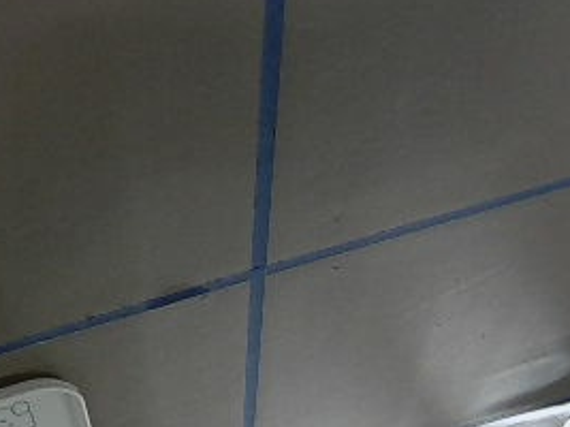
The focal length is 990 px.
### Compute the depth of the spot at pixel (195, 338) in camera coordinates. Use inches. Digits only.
26.5

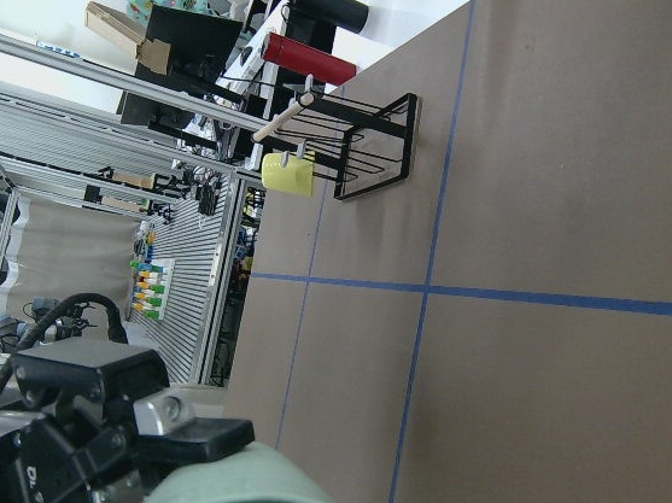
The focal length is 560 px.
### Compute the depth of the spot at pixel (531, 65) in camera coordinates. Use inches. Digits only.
24.4

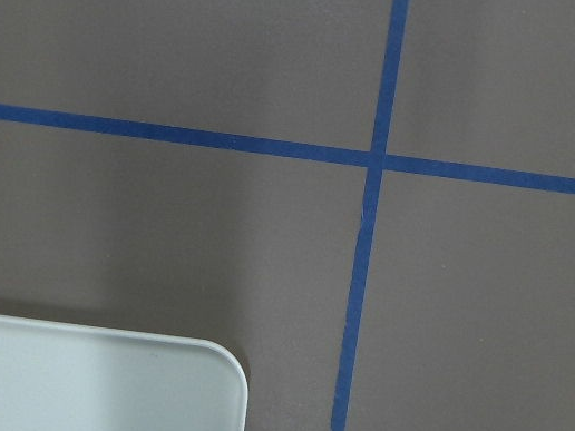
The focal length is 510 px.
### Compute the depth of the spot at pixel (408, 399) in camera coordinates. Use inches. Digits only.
13.6

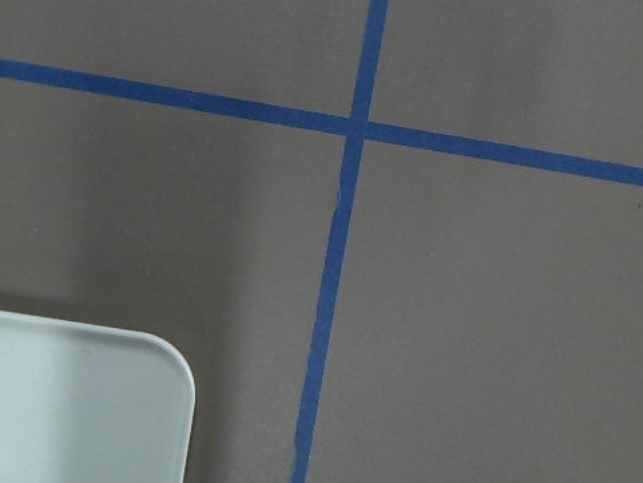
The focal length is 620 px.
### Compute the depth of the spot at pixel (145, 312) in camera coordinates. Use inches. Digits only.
13.7

